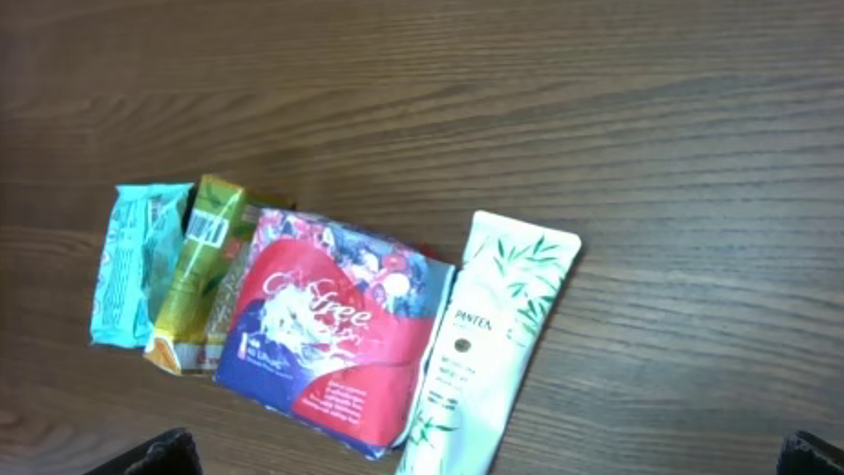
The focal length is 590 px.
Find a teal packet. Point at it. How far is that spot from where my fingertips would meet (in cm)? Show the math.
Where the fingertips would meet: at (482, 463), depth ≈ 9.5 cm
Teal packet: at (147, 236), depth ≈ 44.8 cm
Ahead = object depth − fingertip depth = 44.8 − 9.5 = 35.3 cm
Right of the fingertips ≈ -25.6 cm
Down from the fingertips ≈ -4.2 cm
Distance = √(ahead² + right² + down²) = √(35.3² + (-25.6)² + (-4.2)²) = 43.8 cm
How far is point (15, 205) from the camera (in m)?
0.551
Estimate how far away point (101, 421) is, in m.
0.474
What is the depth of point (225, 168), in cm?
47.2
